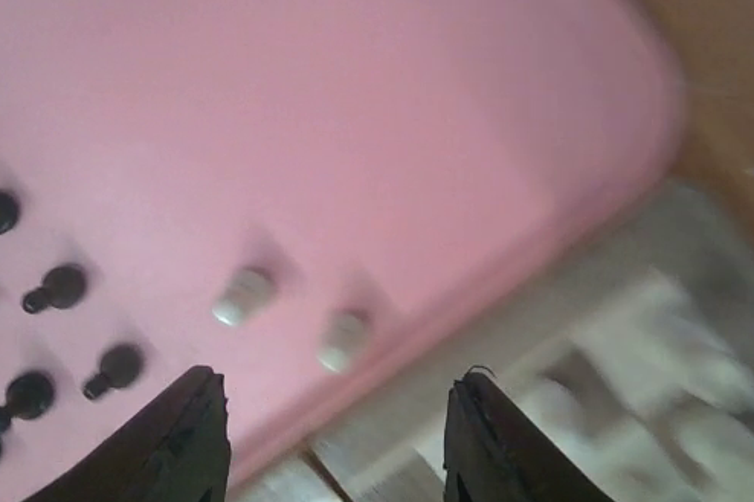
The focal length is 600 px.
forward gap from the fingertips along the gripper's axis to the plain pink rectangular tray near (304, 55):
13 cm.
Up or down in image to aim the jaws at the plain pink rectangular tray near (304, 55):
Up.
